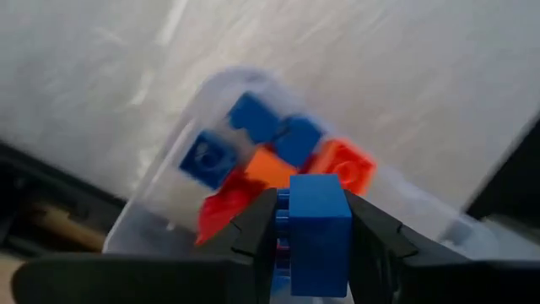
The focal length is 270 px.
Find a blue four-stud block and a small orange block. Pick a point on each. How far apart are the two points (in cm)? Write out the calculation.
Blue four-stud block: pixel (251, 117), depth ≈ 18.7 cm
Small orange block: pixel (340, 160), depth ≈ 17.7 cm
Gap across the image ≈ 6.5 cm
Depth gap = 18.7 - 17.7 = 1.0 cm
Total distance = √(gap across the image² + depth gap²) = √(6.5² + 1.0²) = 6.6 cm
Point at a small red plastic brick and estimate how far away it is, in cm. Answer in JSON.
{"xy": [224, 205], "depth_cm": 19.3}
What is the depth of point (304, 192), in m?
0.094
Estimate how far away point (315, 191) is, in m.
0.094
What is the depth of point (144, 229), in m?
0.218
